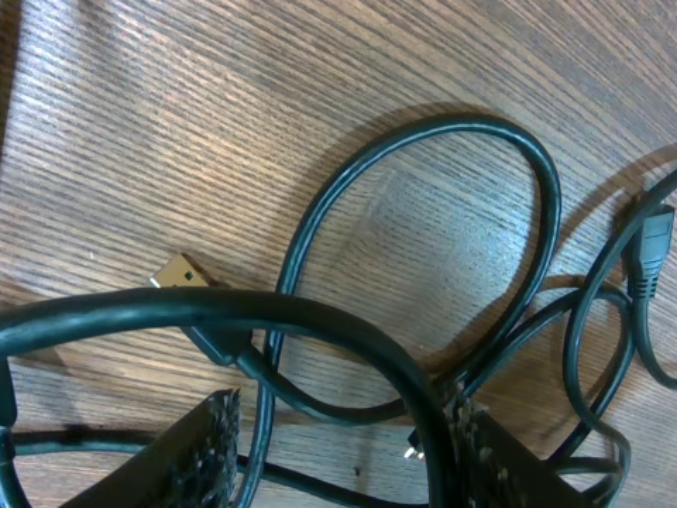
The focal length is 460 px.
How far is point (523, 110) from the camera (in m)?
0.14
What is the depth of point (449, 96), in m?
0.13
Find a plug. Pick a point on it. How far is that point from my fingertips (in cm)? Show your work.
Where the fingertips would meet: at (343, 417), depth ~ 9.5 cm
Plug: at (646, 253), depth ~ 17.4 cm
Ahead = object depth - fingertip depth = 17.4 - 9.5 = 7.9 cm
Right of the fingertips ~ 11.5 cm
Down from the fingertips ~ -3.5 cm
Distance = sqrt(ahead**2 + right**2 + down**2) = sqrt(7.9**2 + 11.5**2 + (-3.5)**2) = 14.4 cm
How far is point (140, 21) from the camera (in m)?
0.10
